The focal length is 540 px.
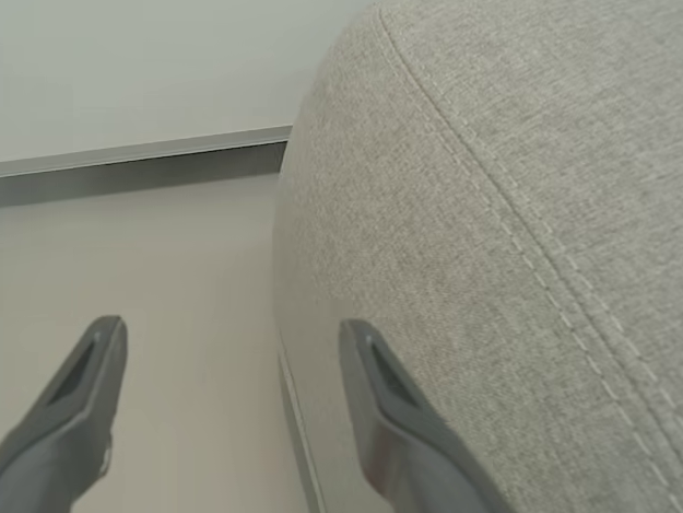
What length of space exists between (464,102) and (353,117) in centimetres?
5.1

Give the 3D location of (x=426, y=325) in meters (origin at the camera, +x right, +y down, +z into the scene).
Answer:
(0.025, 0.022, 0.174)

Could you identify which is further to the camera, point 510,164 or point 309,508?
point 309,508

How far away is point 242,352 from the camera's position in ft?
1.608

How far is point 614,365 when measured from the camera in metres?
0.136

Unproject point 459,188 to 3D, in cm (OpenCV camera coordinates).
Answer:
(3.6, -2.1, 18.2)

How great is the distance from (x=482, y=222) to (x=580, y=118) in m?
0.041

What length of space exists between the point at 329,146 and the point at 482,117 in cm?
7.4

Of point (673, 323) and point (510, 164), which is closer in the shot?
point (673, 323)

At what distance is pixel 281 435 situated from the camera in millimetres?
440

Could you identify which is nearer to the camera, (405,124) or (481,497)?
(481,497)

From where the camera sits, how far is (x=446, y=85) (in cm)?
20.7

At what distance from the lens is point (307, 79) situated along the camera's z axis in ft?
1.891

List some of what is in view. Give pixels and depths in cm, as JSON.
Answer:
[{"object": "large grey woven-fabric seat", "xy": [608, 224], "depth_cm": 15.5}]

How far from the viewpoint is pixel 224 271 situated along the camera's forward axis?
55.4 cm

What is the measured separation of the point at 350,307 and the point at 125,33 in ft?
1.342

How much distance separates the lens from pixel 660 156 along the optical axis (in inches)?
6.37

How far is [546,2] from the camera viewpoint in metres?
0.217
